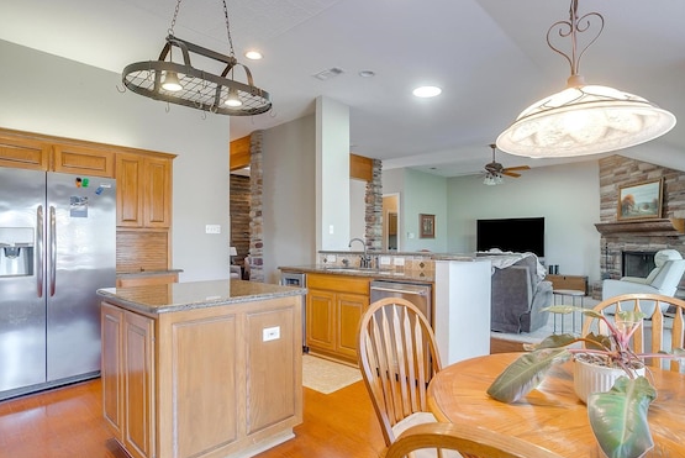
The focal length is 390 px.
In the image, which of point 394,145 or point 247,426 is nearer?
point 247,426

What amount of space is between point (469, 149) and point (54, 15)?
613 cm

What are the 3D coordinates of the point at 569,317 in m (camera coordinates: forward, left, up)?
(5.40, -3.23, -1.26)

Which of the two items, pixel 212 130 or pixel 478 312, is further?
pixel 212 130

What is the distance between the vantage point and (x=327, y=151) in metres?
4.56

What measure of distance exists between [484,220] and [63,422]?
897 cm

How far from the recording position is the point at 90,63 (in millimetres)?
3748

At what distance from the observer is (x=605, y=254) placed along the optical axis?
7.52m

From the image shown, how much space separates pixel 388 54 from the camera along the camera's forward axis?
3.48 m

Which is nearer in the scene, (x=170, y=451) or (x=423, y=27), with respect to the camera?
(x=170, y=451)

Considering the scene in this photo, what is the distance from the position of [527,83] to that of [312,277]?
2986 millimetres

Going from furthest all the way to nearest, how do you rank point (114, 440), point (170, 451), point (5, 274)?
1. point (5, 274)
2. point (114, 440)
3. point (170, 451)

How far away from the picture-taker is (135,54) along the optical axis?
3614mm

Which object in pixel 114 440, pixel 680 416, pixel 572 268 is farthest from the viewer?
pixel 572 268

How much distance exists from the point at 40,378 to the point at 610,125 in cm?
404

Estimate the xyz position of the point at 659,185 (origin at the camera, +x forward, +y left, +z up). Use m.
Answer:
(6.28, -5.22, 0.71)

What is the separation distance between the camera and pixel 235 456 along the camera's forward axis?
206 centimetres

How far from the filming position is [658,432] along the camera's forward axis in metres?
0.91

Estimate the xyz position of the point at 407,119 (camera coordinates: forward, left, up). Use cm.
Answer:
(534, -90, 149)

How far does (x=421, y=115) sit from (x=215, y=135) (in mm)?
2638

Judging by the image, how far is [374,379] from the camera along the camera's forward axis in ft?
4.41

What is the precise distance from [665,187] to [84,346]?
8.15 m

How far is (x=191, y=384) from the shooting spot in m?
1.87
